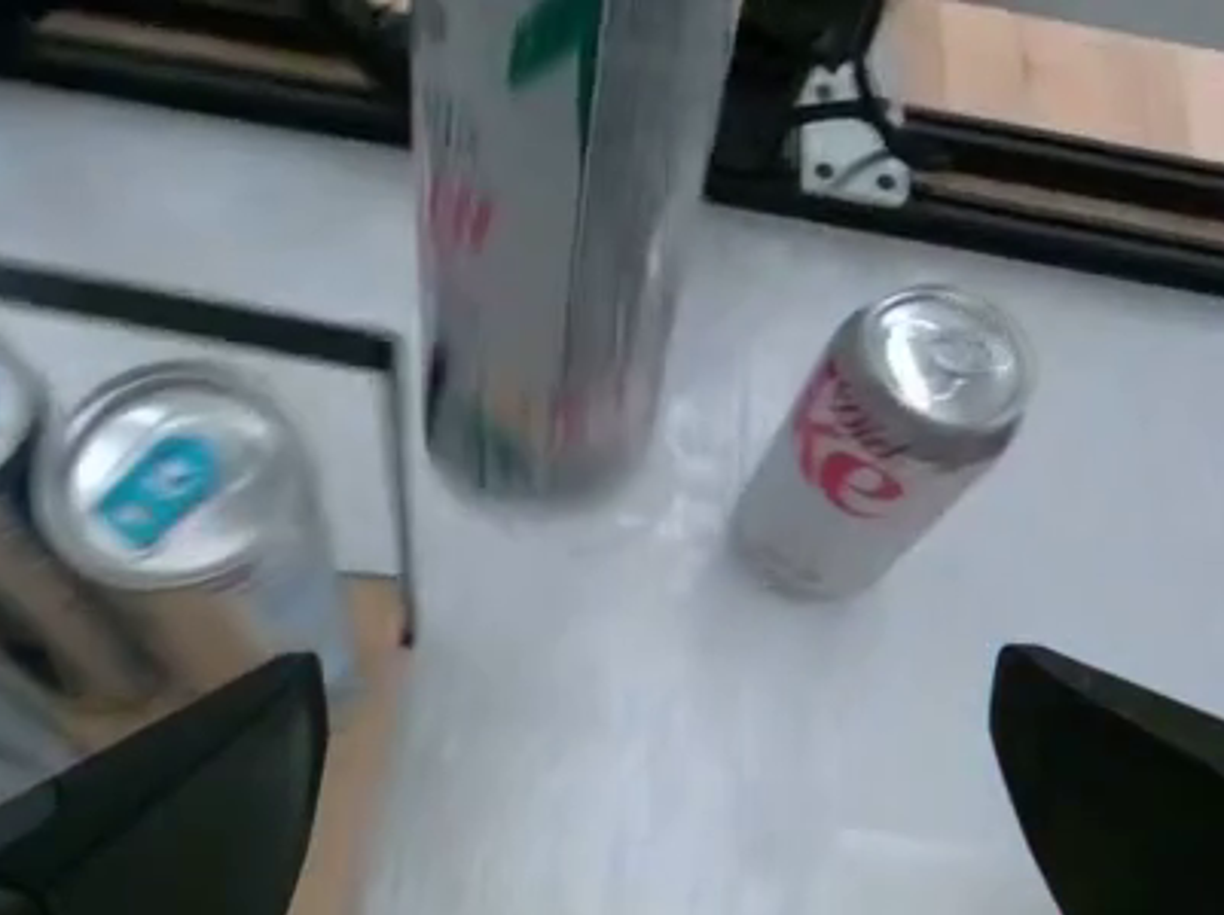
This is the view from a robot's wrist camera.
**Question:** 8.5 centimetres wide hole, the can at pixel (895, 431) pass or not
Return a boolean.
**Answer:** true

